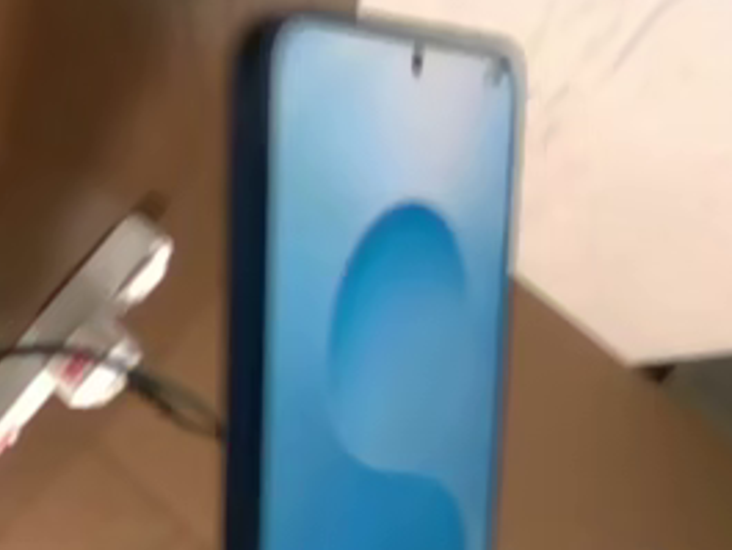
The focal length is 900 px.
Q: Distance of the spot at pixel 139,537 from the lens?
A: 92.2 centimeters
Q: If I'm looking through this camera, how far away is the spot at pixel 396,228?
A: 14.0 centimeters
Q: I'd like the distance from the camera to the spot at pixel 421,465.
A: 15.5 centimeters
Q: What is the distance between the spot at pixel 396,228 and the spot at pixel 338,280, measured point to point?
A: 1.5 centimeters
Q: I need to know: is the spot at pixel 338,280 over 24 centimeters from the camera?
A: No
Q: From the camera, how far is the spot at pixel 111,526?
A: 92.2 centimeters
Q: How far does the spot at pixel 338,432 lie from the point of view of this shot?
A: 13.5 centimeters
